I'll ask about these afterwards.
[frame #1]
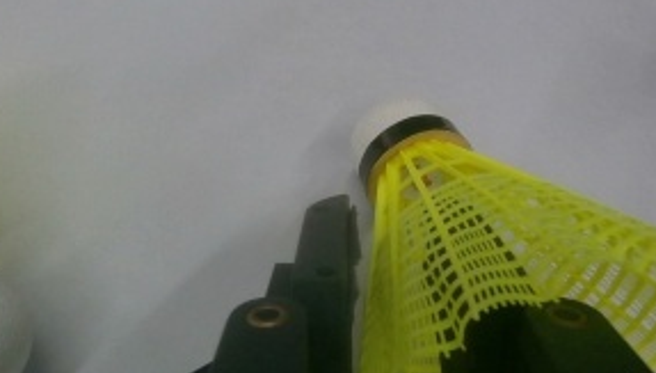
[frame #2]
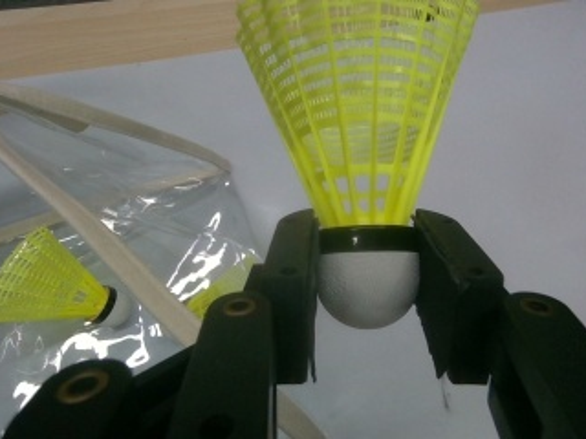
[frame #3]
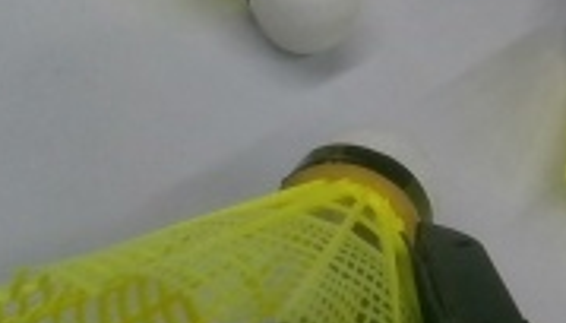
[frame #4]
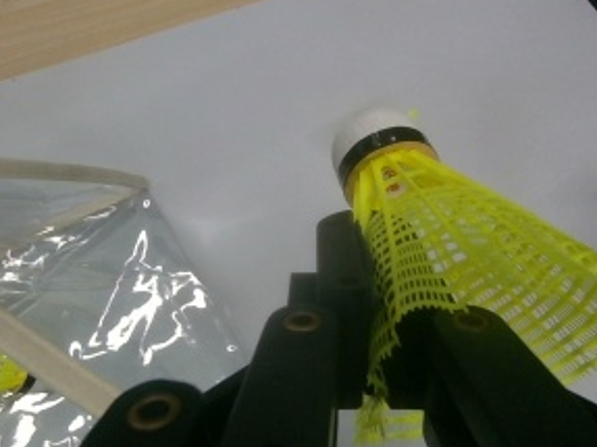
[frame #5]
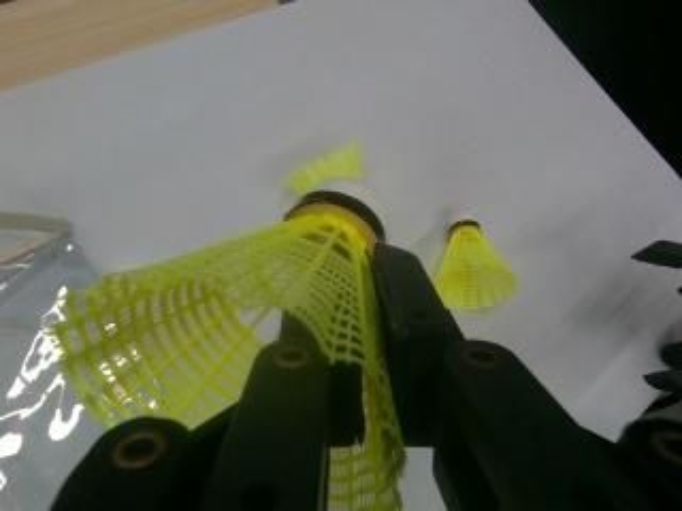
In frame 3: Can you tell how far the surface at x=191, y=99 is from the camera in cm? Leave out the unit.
16.9
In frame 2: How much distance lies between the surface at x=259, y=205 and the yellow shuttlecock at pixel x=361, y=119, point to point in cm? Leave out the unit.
27.0
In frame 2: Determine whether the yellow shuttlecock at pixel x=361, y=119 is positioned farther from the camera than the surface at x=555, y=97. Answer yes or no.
No
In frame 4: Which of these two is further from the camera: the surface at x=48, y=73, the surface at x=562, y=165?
surface at x=562, y=165
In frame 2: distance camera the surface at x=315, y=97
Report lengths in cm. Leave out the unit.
9.1
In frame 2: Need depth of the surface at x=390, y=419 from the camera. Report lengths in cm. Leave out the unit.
30.9
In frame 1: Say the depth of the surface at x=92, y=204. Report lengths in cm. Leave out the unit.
12.1
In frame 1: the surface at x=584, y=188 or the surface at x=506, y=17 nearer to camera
surface at x=584, y=188
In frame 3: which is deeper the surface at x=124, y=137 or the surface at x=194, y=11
surface at x=194, y=11
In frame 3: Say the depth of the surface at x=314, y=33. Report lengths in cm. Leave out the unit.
16.9
